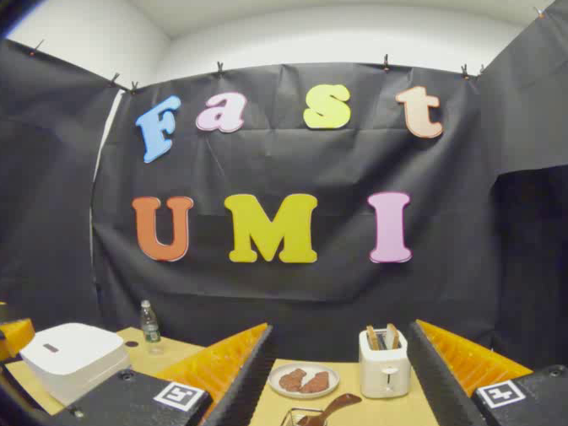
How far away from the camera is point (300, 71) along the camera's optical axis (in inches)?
45.04

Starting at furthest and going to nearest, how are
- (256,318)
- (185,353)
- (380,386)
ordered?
(256,318) → (185,353) → (380,386)

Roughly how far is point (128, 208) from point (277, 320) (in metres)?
0.860

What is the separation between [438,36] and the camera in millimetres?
1273

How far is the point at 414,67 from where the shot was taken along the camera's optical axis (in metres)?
1.056

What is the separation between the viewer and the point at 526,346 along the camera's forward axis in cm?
53.2

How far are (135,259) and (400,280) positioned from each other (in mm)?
1123

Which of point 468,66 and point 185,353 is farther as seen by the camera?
point 468,66

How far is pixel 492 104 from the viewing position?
2.770ft

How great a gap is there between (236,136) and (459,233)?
3.330 feet

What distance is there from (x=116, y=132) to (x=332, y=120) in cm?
109.5

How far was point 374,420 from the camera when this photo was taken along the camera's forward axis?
1.349ft

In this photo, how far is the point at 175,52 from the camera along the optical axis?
174.7 cm

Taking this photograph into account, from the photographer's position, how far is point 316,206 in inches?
39.95

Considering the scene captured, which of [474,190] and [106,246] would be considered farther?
[106,246]

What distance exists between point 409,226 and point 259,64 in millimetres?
1256

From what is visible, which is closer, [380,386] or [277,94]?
[380,386]

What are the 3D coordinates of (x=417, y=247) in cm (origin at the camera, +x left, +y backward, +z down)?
(-49.2, -91.1, 14.7)

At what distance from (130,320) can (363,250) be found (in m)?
1.124

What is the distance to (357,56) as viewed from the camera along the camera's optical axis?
1.161 metres

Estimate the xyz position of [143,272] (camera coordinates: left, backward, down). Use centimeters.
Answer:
(64.2, -106.3, 28.4)

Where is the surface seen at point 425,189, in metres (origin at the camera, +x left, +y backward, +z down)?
(-0.539, -0.932, -0.108)

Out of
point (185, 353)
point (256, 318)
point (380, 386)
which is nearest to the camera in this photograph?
point (380, 386)
